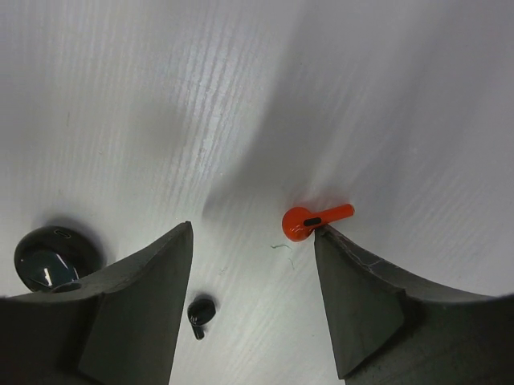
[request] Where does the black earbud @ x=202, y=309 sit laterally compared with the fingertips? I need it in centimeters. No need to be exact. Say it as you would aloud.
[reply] Left: three centimetres
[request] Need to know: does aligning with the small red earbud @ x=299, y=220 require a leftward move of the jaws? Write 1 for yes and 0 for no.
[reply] 0
